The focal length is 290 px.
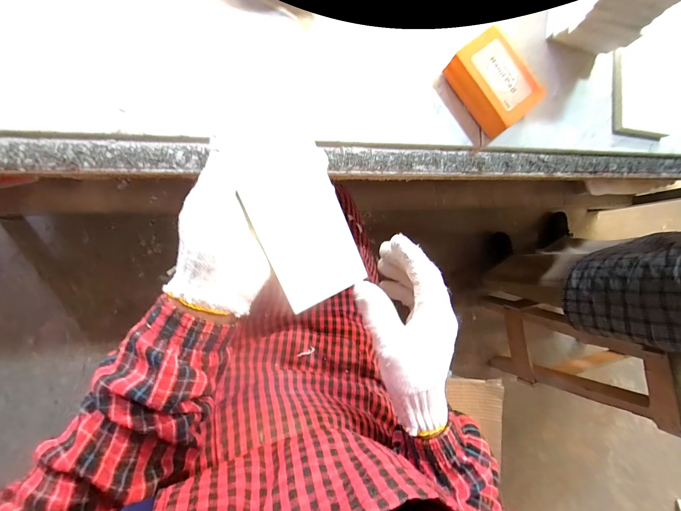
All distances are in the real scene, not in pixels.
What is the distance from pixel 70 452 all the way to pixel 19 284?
1155mm

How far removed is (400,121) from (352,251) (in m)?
0.16

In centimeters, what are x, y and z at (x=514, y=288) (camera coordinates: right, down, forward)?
(61.0, 11.5, 102.2)

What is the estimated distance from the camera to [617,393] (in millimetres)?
819

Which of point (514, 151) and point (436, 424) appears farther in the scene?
point (514, 151)

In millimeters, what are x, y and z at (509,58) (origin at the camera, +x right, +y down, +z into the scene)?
(176, -205, 304)

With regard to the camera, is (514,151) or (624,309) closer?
(514,151)

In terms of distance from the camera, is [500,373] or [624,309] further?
[500,373]

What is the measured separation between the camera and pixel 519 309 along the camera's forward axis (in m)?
1.04

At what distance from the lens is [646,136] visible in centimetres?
38.1

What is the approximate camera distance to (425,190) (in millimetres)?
1076

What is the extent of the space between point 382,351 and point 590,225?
185.1 centimetres

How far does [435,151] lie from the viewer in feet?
1.07

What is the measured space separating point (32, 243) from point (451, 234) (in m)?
1.47

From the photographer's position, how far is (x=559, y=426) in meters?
1.28

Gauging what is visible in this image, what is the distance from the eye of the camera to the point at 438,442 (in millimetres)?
248

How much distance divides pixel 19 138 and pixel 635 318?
1.02m

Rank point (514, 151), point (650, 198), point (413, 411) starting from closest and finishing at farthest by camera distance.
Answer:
point (413, 411) → point (514, 151) → point (650, 198)

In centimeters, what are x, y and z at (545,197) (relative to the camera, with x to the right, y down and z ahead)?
(87.0, -24.7, 123.7)

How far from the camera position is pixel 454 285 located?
1.28m

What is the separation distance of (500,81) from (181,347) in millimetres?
380

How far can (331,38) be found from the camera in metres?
0.30

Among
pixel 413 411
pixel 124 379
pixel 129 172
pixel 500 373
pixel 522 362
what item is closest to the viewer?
pixel 124 379
